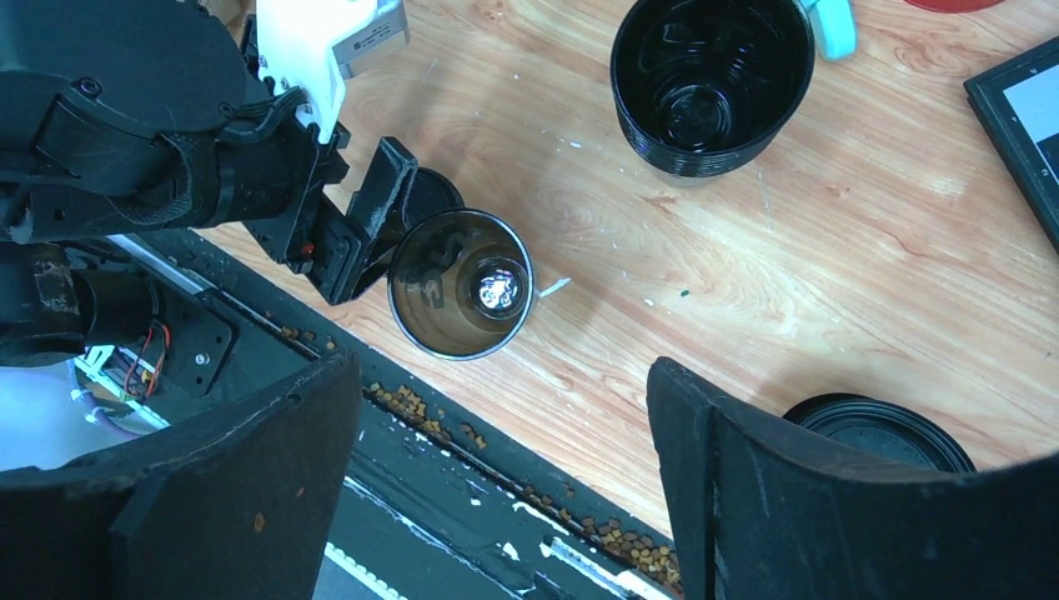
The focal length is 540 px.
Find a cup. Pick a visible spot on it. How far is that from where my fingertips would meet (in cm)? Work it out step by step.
Where the fingertips would meet: at (502, 362), depth ≈ 14.9 cm
Cup: at (461, 268), depth ≈ 37.0 cm
Ahead = object depth − fingertip depth = 37.0 − 14.9 = 22.1 cm
Right of the fingertips ≈ -3.7 cm
Down from the fingertips ≈ -3.8 cm
Distance = √(ahead² + right² + down²) = √(22.1² + (-3.7)² + (-3.8)²) = 22.7 cm
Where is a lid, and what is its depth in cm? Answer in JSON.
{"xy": [866, 424], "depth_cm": 29.3}
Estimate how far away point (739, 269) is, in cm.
36.6
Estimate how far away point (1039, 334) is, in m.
0.328
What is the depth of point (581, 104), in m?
0.392
